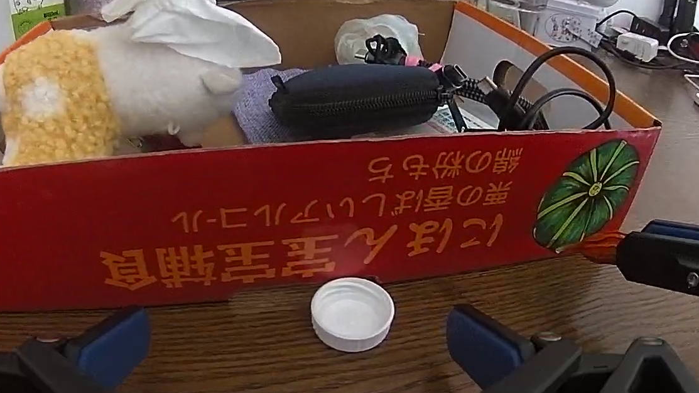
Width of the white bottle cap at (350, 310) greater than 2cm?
yes

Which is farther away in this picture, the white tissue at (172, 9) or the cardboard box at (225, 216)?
the white tissue

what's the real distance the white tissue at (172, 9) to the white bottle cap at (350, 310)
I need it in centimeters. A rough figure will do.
14cm

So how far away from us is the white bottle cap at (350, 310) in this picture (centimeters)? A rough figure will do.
17cm

